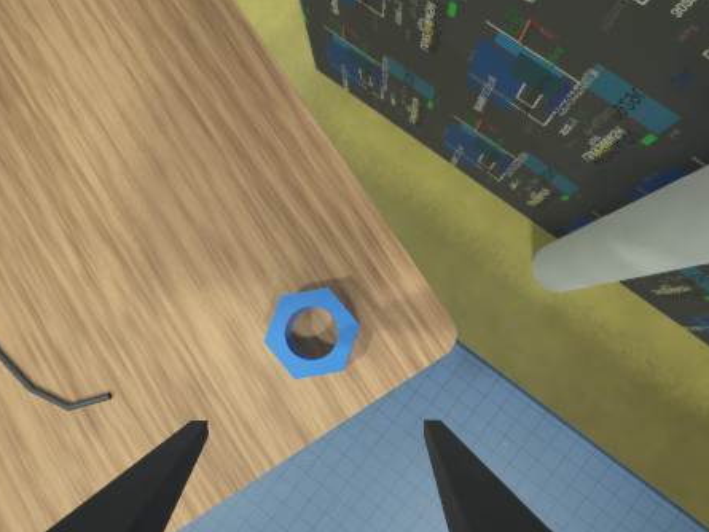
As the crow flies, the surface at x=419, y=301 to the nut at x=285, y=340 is 68 mm.
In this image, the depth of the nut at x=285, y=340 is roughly 242 mm.
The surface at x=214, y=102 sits 277 mm from the camera.
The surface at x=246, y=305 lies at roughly 264 mm from the camera.
